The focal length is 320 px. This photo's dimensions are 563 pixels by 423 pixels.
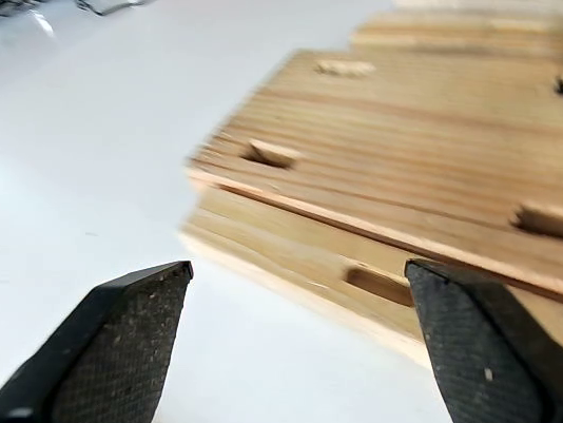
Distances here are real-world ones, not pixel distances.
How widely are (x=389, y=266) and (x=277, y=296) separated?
2.44 inches

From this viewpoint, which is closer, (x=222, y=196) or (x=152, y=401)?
(x=152, y=401)

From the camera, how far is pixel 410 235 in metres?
0.13

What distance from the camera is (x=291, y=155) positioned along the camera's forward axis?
190 millimetres

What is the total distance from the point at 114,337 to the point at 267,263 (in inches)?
3.69

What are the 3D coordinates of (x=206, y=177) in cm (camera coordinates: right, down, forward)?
(-4.6, -2.0, 19.9)

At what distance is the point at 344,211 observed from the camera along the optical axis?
0.15 m

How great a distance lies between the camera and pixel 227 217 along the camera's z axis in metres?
0.18

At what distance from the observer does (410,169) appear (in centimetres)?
15.9

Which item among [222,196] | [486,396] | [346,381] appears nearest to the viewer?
[486,396]

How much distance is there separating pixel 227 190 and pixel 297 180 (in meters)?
0.05

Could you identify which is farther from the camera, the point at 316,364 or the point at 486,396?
the point at 316,364

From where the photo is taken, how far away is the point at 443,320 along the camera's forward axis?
7.3 cm

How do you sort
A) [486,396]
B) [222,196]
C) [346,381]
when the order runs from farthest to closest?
[222,196]
[346,381]
[486,396]

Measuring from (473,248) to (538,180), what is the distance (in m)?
0.05

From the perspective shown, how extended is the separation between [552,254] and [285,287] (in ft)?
0.35

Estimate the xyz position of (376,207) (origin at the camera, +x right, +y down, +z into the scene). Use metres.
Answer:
(0.044, -0.002, 0.148)

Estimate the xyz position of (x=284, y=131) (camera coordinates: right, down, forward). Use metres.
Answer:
(0.002, -0.049, 0.205)

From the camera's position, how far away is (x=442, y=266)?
85mm

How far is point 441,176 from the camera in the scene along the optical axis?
0.496 feet

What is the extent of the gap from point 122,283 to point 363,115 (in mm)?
167

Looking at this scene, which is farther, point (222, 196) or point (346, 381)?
point (222, 196)

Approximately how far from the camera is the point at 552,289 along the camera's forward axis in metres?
0.11
